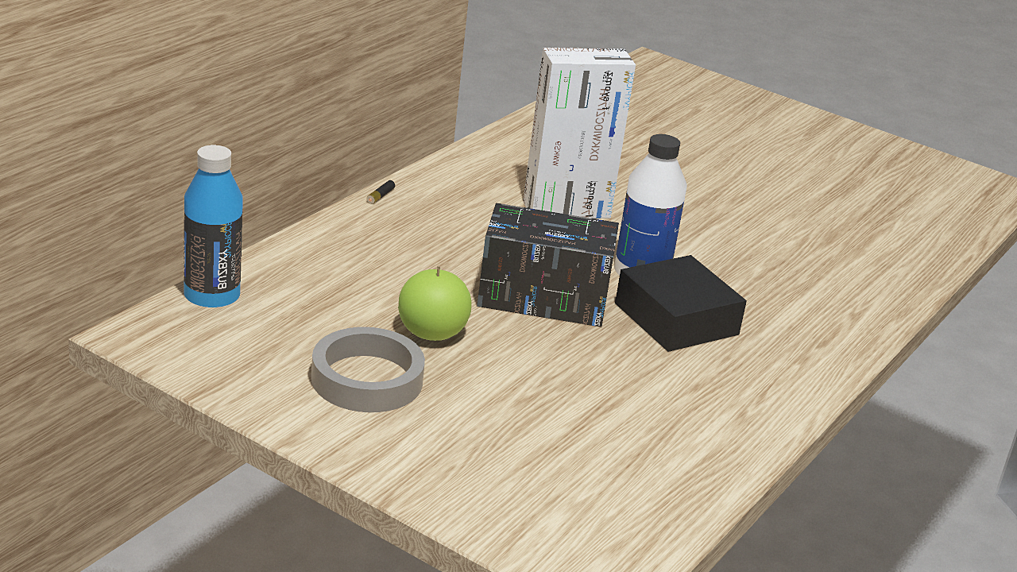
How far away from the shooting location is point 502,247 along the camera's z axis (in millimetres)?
1476

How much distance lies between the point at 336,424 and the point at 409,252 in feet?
1.010

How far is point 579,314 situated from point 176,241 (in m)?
0.658

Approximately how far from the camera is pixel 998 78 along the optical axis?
391.3cm

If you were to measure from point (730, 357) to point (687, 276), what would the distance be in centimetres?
9.4

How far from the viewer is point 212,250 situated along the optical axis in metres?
1.429

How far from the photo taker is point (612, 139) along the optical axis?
1.649m

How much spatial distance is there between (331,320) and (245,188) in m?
0.604

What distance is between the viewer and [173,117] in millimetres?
1853

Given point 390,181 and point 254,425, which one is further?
point 390,181

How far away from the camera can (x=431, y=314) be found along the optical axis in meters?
1.415

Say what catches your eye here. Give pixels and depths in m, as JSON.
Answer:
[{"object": "box", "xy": [578, 130], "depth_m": 1.634}]

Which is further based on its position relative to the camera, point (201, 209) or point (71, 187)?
point (71, 187)

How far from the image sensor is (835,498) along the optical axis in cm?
234.7

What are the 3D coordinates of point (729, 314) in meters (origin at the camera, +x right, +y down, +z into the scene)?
(0.211, 0.027, 1.498)

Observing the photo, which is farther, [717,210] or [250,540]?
[250,540]

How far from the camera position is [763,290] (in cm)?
160.2

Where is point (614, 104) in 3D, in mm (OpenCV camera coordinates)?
(110, -188, 1627)
